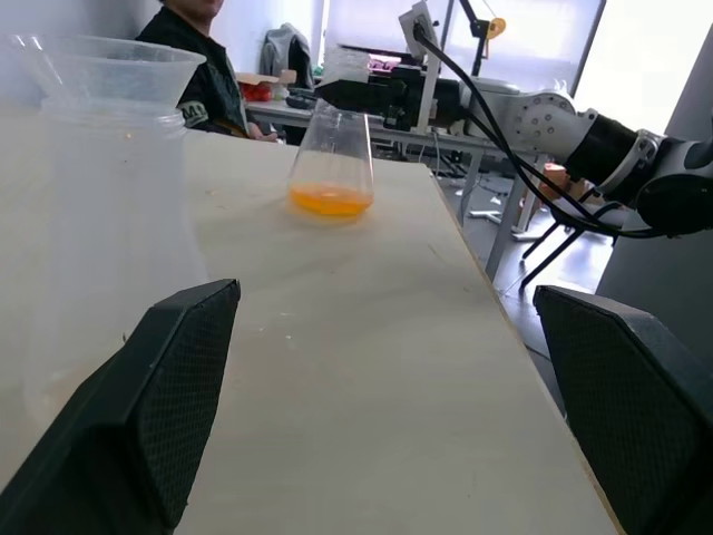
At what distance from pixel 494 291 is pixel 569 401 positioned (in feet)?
0.966

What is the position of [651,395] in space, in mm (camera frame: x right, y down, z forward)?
(43, 19, 64)

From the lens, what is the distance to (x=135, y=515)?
0.201ft

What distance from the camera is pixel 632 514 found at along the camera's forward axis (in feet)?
0.221

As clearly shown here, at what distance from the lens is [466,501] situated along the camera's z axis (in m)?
0.186

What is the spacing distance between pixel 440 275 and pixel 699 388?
0.323 metres

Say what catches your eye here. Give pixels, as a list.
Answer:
- clear funnel (107, 69)
- person (214, 84)

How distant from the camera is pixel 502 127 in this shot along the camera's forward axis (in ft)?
1.292

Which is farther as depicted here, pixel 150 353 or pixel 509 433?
pixel 509 433

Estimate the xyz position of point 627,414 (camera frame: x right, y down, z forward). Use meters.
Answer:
(0.042, 0.023, 0.068)

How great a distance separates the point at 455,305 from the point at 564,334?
0.255 metres

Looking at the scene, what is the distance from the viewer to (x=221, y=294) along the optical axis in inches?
3.59

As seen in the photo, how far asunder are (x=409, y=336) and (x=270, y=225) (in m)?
0.196

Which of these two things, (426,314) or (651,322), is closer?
(651,322)

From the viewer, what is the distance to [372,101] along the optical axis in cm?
38.5

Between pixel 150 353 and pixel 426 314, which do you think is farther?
pixel 426 314

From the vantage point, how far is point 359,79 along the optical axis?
1.253 feet

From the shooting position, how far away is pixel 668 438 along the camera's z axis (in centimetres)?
6.1
